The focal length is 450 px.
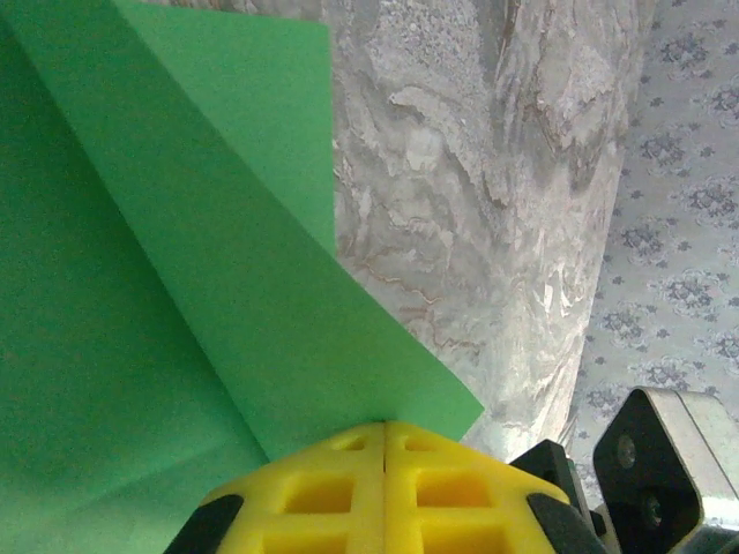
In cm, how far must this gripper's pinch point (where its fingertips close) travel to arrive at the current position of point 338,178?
7.2

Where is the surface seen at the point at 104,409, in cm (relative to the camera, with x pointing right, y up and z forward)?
(-5.0, -2.4, 8.3)

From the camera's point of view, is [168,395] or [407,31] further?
[407,31]

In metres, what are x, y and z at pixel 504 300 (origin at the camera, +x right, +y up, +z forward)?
(0.076, -0.014, 0.268)

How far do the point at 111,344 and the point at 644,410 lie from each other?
0.460 ft

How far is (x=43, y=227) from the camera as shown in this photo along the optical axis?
69 millimetres

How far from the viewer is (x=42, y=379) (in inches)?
2.90

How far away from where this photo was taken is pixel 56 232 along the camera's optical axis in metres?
0.07

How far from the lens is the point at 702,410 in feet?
0.42

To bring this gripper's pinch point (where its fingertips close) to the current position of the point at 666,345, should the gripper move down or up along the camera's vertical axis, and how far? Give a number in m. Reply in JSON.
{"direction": "down", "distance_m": 0.055}

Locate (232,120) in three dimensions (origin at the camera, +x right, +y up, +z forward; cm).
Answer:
(-2.9, 3.2, 9.2)

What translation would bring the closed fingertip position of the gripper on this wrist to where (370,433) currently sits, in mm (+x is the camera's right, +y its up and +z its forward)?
(-2, 6, -10)

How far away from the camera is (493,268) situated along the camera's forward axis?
242 millimetres

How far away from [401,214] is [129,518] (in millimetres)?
113

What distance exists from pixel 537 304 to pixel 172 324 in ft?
0.96

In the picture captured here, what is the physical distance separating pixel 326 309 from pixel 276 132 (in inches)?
2.00

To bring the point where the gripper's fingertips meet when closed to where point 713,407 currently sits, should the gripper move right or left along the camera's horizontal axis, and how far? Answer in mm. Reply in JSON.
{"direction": "right", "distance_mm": 97}

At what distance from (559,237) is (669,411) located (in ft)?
0.77

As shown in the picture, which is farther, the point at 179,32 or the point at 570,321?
the point at 570,321

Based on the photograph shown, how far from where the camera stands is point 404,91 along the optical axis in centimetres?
14.3

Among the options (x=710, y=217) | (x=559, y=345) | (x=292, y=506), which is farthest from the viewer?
(x=710, y=217)

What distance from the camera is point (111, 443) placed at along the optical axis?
0.09 meters

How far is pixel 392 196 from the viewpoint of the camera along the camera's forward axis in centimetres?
15.0

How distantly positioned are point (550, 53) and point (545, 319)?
0.660 feet

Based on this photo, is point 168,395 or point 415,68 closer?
point 168,395

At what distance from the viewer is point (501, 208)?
9.16 inches

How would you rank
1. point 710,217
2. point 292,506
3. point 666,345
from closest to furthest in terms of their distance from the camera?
1. point 292,506
2. point 710,217
3. point 666,345
